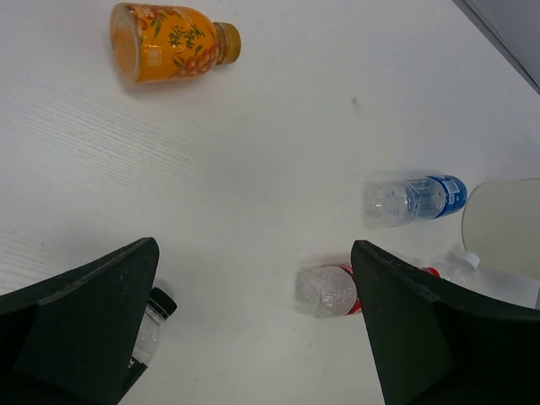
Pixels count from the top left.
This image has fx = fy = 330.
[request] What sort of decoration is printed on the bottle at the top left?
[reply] It has a printed design of fruit and leaves along with some lettering.
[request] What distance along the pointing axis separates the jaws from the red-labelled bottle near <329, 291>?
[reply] 10.2 cm
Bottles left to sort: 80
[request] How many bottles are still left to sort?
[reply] 80 bottles
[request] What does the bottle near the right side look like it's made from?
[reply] It looks like it's made of clear plastic.
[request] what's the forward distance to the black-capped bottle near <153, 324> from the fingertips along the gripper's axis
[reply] 3.1 cm
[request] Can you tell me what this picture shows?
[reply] Several drink bottles lie on a white surface, with the dark fingers of a gripper reaching in from the bottom.
